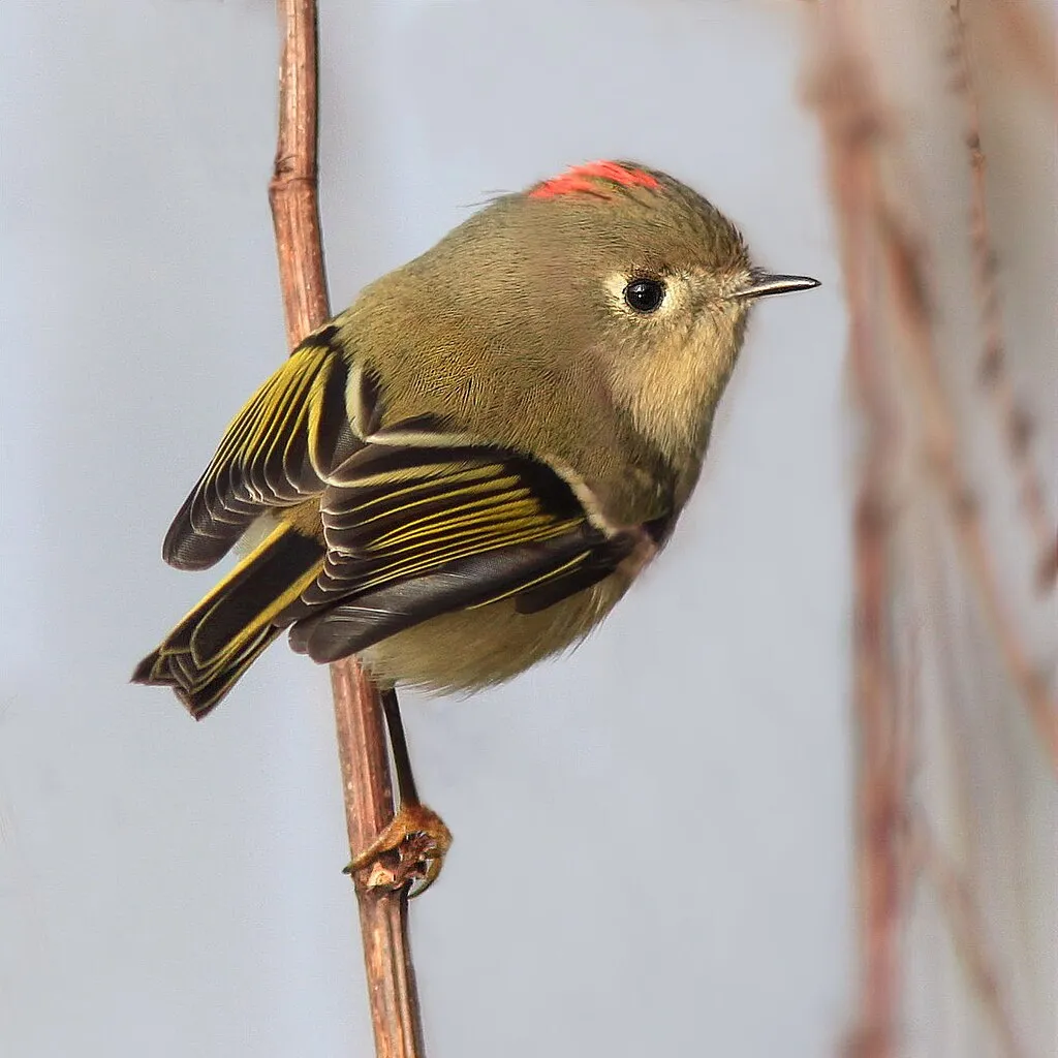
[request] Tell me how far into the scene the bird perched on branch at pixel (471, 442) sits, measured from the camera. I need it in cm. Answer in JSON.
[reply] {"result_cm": 19.1}
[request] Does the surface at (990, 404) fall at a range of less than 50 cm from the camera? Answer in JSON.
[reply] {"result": true}
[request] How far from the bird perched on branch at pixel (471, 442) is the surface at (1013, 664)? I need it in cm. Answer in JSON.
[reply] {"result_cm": 6.2}
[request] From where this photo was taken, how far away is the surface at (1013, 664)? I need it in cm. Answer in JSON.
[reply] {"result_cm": 20.2}
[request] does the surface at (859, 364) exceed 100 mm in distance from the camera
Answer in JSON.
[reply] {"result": true}
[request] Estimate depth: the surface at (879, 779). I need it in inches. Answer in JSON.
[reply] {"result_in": 7.5}
